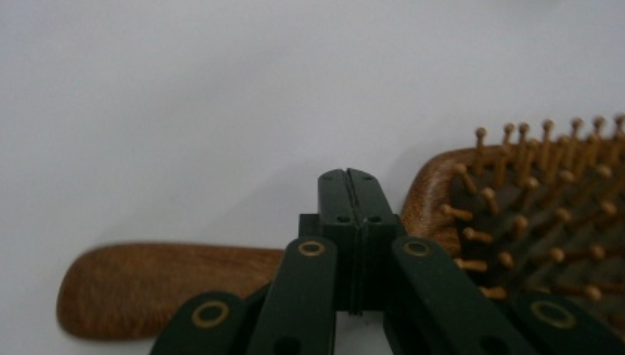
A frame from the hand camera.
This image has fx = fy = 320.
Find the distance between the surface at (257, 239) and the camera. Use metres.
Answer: 0.119 m
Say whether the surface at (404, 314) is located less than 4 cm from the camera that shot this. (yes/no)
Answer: no
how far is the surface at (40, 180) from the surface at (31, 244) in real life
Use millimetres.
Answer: 26 mm
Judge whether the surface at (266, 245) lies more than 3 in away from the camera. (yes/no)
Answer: yes
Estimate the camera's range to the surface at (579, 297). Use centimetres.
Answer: 8.7 cm
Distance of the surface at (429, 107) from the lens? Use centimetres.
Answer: 13.8 cm
